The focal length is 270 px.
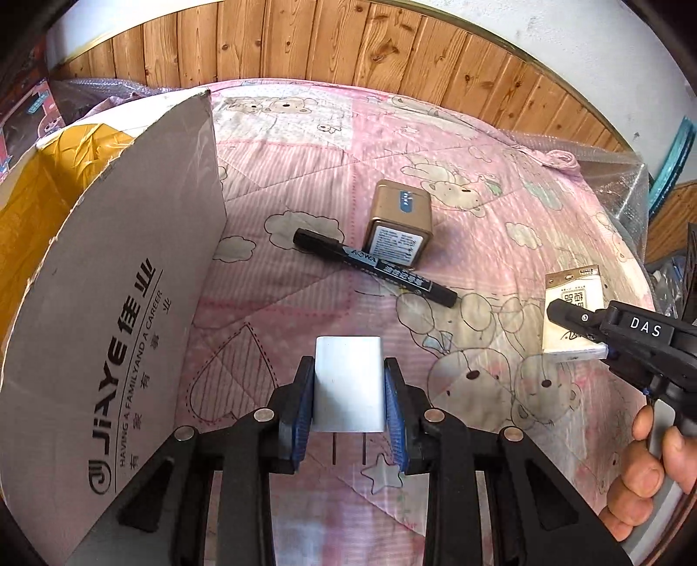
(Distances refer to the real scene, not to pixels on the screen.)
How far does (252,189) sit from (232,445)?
0.763ft

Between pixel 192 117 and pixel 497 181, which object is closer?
pixel 192 117

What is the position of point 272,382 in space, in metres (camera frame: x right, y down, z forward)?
(-0.046, 0.053, 0.153)

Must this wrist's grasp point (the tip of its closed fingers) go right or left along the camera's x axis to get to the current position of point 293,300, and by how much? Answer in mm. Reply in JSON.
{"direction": "left", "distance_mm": 38}

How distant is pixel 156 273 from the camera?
0.337 ft

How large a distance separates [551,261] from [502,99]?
0.397 metres

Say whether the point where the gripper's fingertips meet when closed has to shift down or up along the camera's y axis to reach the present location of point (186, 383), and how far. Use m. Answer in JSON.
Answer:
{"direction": "down", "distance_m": 0.021}

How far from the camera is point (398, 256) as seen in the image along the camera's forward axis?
0.665 ft

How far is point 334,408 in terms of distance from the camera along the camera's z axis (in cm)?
10.0

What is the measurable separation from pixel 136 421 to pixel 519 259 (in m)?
0.347

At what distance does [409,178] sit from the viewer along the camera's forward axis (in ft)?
0.930

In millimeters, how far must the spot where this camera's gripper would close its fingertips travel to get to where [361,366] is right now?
25

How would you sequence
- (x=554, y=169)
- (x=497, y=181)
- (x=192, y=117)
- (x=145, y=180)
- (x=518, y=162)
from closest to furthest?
1. (x=145, y=180)
2. (x=192, y=117)
3. (x=497, y=181)
4. (x=518, y=162)
5. (x=554, y=169)

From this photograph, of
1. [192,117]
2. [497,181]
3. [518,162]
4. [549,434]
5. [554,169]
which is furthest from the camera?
[554,169]

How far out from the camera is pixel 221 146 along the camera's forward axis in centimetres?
26.7

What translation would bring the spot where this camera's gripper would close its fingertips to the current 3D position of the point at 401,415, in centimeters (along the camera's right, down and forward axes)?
(1.7, 0.4, -5.1)

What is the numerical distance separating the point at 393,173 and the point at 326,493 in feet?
1.012

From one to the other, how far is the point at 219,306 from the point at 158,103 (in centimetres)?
15.0

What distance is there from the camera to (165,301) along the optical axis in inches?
4.53

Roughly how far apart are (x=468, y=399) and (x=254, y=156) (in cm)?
31.6

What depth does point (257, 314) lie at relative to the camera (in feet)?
0.569

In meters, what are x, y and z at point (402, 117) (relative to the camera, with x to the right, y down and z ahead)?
(0.095, -0.313, 0.390)

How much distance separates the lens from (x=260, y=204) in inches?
8.83

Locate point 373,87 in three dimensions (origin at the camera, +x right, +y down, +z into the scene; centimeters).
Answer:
(4.9, -40.5, 40.5)

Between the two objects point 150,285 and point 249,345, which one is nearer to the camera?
point 150,285

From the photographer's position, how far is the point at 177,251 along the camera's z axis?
0.122 meters

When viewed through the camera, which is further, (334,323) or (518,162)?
(518,162)
